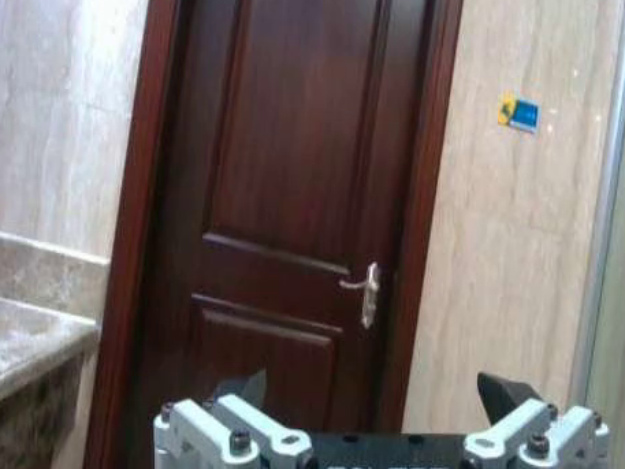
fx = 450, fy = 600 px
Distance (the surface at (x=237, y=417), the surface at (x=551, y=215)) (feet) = 4.3
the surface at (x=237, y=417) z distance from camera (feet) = 0.5
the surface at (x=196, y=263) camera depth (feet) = 4.2
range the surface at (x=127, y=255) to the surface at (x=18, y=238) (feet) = 0.9
